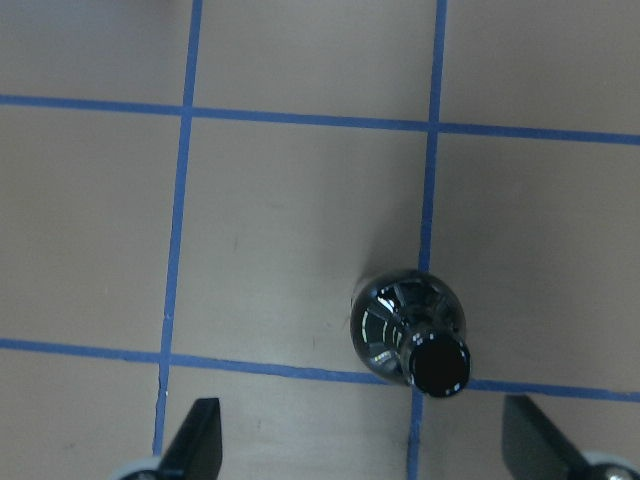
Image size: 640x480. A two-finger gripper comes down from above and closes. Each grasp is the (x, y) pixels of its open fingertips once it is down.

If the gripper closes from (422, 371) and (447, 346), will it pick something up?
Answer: No

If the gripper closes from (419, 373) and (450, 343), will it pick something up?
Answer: No

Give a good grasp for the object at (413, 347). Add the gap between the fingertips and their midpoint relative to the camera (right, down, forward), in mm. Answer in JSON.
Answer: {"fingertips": [[372, 392], [452, 286]], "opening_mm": 78, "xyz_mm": [52, 59, 270]}

